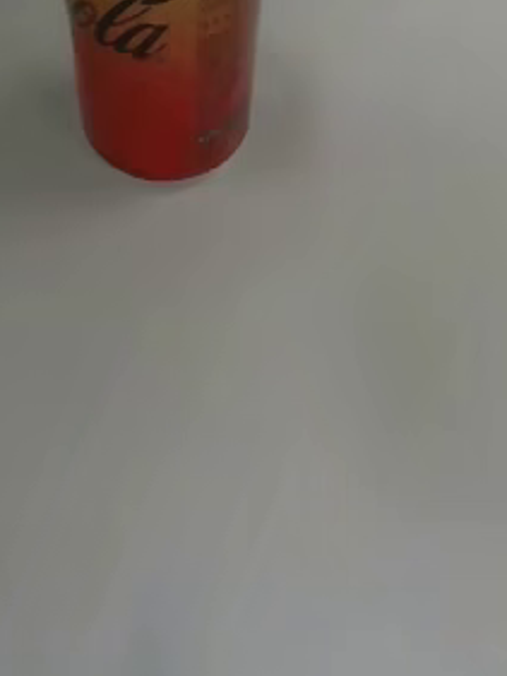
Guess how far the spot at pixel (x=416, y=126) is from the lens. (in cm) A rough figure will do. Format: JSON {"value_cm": 38}
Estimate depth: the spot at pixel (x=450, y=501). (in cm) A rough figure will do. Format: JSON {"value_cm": 32}
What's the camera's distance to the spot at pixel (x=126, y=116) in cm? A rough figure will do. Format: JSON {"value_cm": 32}
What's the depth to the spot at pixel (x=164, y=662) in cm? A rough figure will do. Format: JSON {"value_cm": 29}
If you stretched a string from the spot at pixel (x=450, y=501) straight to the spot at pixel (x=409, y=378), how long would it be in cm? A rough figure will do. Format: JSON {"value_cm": 4}
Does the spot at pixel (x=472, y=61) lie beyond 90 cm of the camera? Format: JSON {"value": false}
